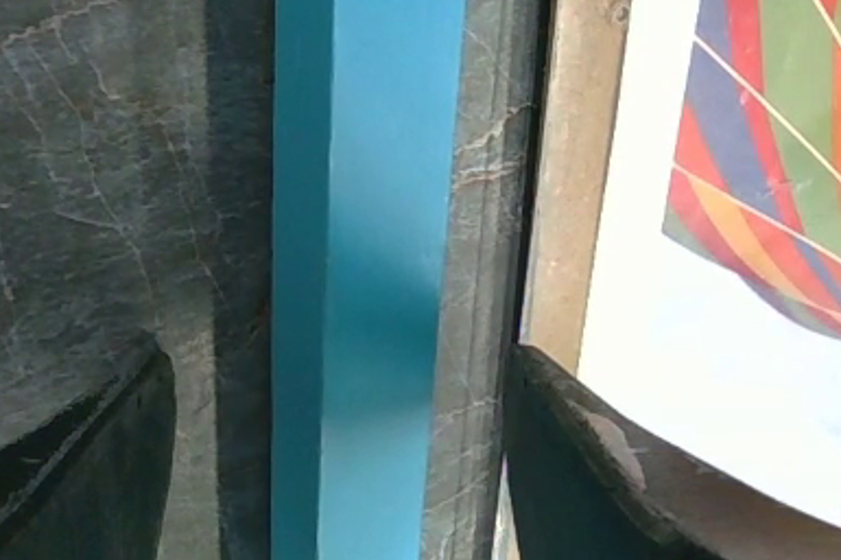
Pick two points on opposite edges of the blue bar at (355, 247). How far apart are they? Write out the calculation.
Physical size ~ 2.5 cm
Edges: (274, 245), (445, 251)
Size in the image = sqrt((445 - 274)**2 + (251 - 245)**2) = 171 px
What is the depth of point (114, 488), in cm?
11.1
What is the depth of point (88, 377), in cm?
14.7
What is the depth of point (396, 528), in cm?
16.0
